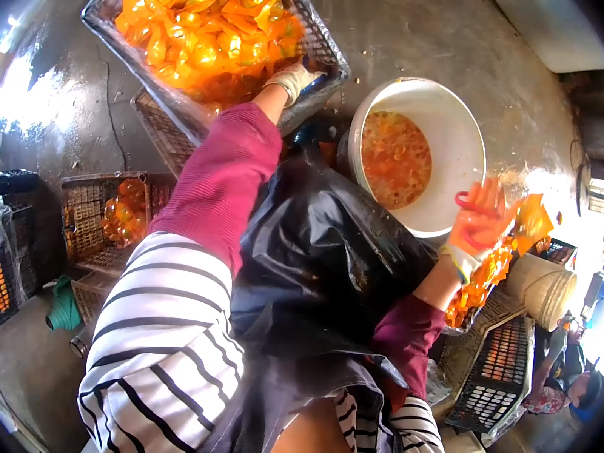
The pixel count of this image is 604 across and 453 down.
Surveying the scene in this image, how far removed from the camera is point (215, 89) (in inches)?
15.78

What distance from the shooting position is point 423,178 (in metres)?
0.592

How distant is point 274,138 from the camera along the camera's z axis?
0.281 metres

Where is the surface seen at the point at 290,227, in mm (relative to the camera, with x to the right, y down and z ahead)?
(-16, 1, 308)

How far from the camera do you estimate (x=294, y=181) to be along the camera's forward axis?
0.302 m

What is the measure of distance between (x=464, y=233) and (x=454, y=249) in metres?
0.039

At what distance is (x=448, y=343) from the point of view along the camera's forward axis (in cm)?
87.3

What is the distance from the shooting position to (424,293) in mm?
304

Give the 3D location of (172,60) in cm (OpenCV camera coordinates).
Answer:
(-23.2, -29.7, 28.9)

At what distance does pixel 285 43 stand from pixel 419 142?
1.440ft

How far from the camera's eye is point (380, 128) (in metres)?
0.565

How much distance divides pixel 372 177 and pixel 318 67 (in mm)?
313

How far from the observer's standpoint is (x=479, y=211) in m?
0.321

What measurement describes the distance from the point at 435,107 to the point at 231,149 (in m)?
0.485

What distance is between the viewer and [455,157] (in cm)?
46.9

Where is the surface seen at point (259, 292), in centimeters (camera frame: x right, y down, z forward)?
(-6.5, 10.0, 34.2)

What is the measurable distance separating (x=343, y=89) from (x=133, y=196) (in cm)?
78.1
